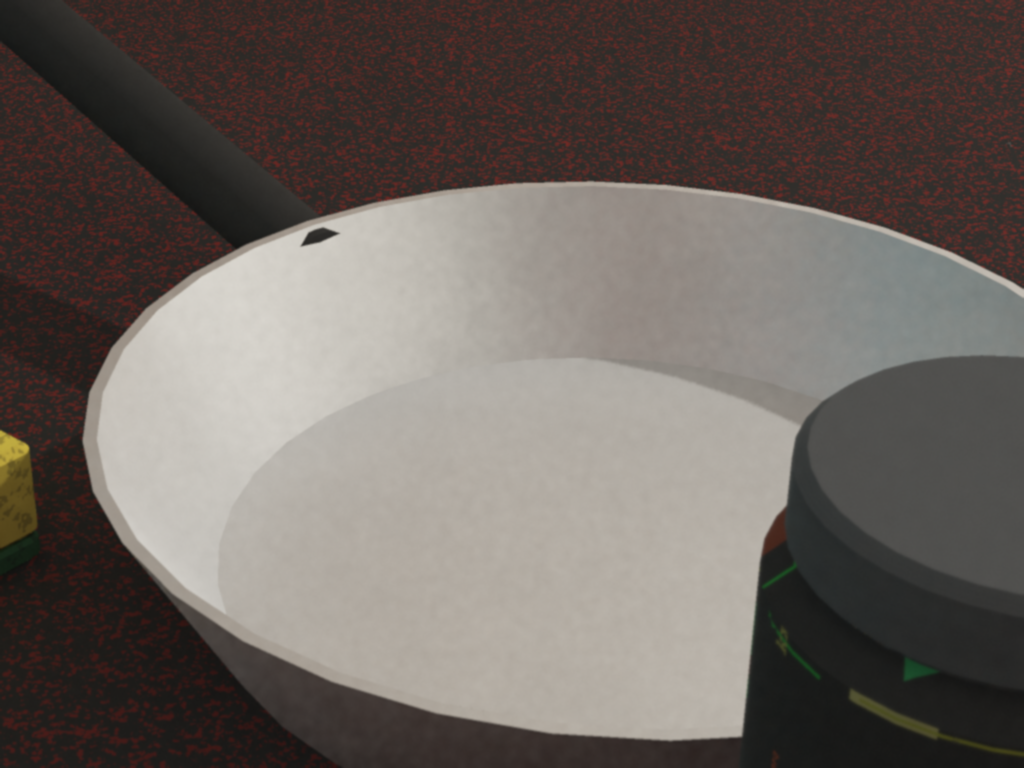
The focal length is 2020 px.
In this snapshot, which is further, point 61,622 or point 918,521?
point 61,622

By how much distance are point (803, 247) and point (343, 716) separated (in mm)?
224

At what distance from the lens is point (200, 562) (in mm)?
457

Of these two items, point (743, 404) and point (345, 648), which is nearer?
point (345, 648)

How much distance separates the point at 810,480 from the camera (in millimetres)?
274

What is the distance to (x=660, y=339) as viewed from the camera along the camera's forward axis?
0.557 metres

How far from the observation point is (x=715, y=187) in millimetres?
671

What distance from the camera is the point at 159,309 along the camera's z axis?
0.489m

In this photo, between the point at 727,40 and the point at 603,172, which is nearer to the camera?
the point at 603,172

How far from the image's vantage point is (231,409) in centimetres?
50.1

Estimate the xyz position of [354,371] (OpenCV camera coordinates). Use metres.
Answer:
(-0.042, -0.003, 0.535)

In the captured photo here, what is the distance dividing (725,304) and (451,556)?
0.412ft

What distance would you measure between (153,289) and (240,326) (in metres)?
0.094

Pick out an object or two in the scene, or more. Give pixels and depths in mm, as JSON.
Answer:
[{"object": "pan", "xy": [482, 435], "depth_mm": 520}]

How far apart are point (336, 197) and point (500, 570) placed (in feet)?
0.729

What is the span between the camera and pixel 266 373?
515 mm

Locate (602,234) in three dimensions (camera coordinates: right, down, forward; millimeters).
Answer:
(25, -41, 558)

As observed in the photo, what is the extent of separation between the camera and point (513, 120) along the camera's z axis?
2.353ft
